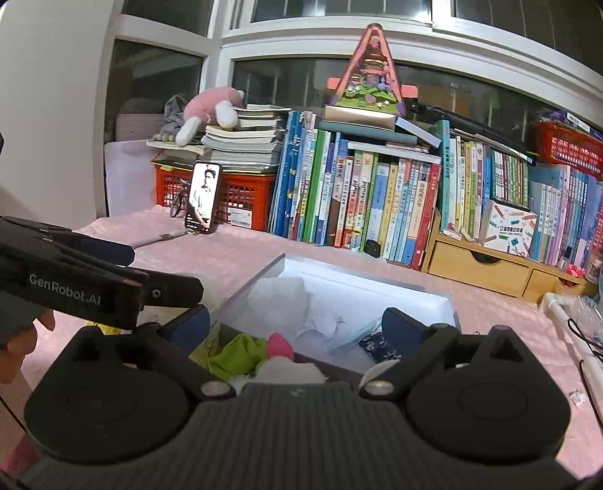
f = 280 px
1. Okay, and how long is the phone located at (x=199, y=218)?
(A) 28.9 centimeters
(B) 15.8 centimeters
(B)
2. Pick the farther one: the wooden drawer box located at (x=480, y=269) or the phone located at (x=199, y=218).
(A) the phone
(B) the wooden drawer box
(A)
